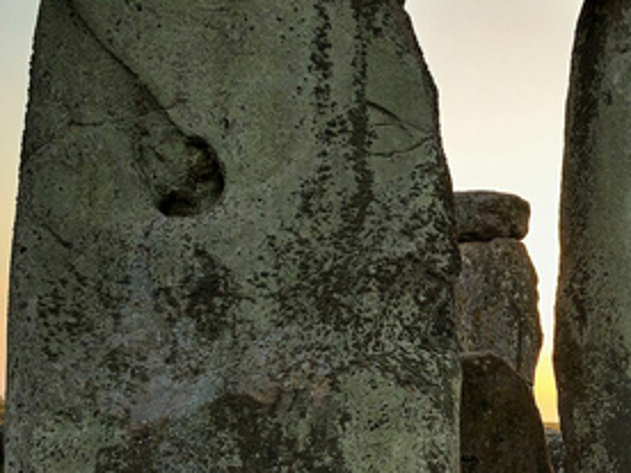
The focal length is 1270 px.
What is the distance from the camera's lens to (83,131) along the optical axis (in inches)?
213

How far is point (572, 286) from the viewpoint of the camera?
6195mm

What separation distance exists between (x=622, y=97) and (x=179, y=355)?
8.08 feet

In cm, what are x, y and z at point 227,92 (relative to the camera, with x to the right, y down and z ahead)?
(-35, -60, 543)

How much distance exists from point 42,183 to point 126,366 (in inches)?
32.4

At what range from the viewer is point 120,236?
17.4 feet

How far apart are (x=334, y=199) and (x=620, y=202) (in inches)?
58.7

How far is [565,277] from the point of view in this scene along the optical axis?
248 inches

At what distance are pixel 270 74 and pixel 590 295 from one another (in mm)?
1891

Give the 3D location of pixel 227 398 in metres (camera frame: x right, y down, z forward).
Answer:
(-0.34, 0.64, 5.17)

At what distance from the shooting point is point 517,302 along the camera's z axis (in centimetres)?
1760

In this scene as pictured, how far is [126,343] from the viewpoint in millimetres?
5220

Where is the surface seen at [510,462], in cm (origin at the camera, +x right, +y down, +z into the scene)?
(132, 155, 860)

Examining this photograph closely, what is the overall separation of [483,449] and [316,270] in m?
3.69

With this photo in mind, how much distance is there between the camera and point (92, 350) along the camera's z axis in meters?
5.21

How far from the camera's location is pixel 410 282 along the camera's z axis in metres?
5.37

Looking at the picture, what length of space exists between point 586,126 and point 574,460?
5.42 feet

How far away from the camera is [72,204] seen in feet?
17.5
